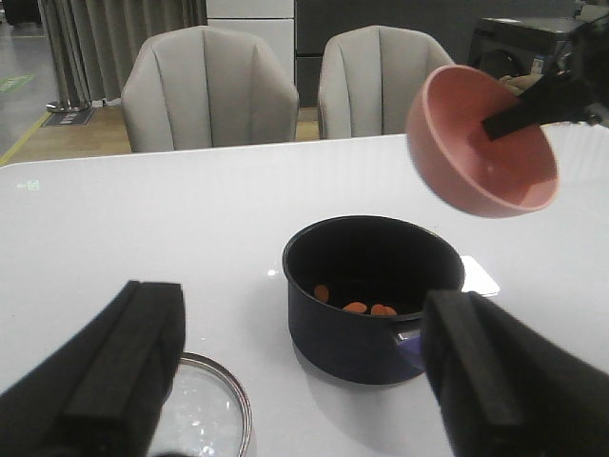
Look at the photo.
So how far away from us is point column 51, row 393 in this picture? Answer in centimetres. Leave out the unit.
Answer:
7.2
Point column 188, row 307 and point column 132, row 382: which one is nearer to the camera?
Answer:
point column 132, row 382
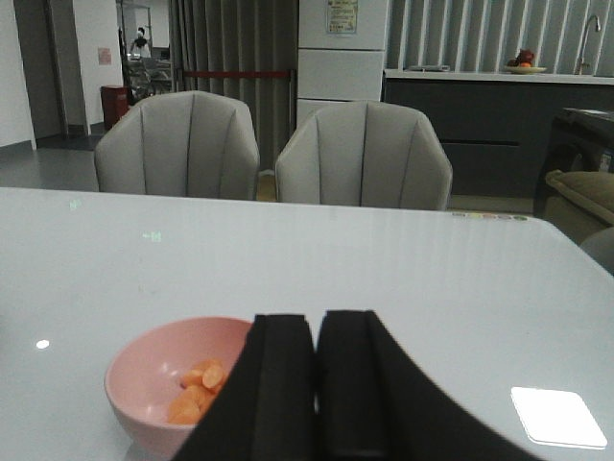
So how far away from us is point column 482, row 344 in this picture? Answer in centimetres. Leave out the unit.
Answer:
50.7
Point column 182, row 293 and point column 169, row 219: which one is nearer to the camera?
Answer:
point column 182, row 293
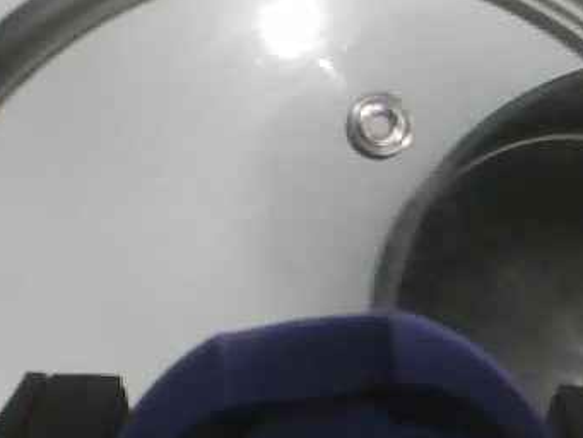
So how far away from us is point column 518, row 5 in this picture? Answer in centimetres. Leave out the unit.
Answer:
16.8
